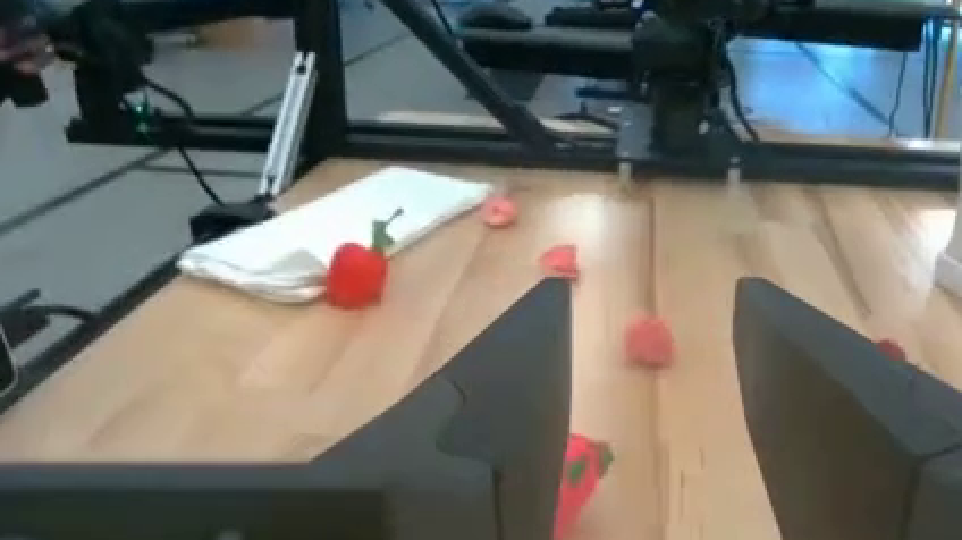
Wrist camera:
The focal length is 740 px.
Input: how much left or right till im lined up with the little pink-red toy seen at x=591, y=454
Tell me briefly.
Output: Probably 0.012 meters left.
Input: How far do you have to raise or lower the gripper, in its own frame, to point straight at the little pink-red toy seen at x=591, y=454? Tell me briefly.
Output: Move 0.164 meters down.
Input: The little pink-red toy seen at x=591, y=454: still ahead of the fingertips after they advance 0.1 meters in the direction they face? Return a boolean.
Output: True
